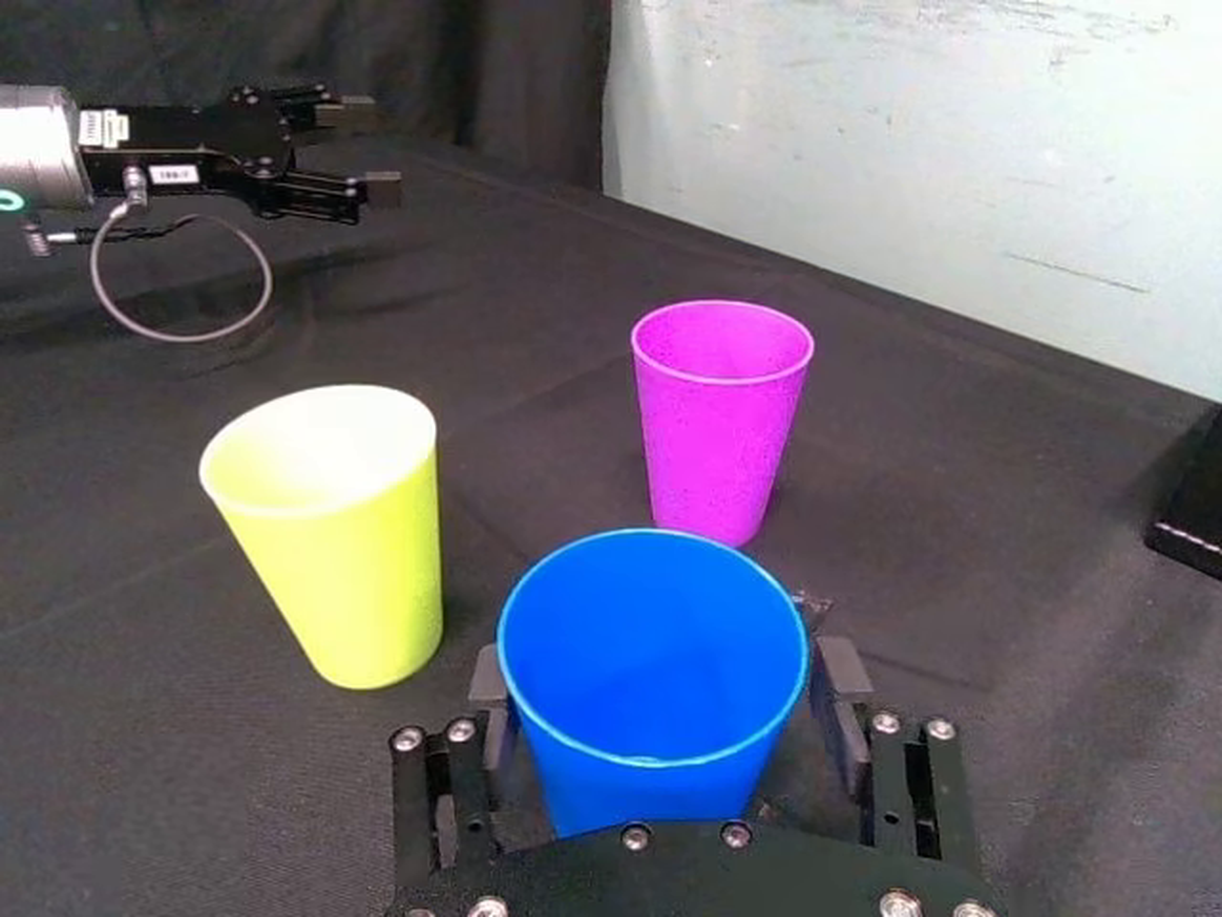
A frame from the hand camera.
estimated width of the yellow-green cup at column 319, row 478: 5.5 cm
deeper object, the blue cup at column 655, row 654 vs the purple cup at column 722, row 363: the purple cup
the yellow-green cup at column 319, row 478 end-to-end length: 9.2 cm
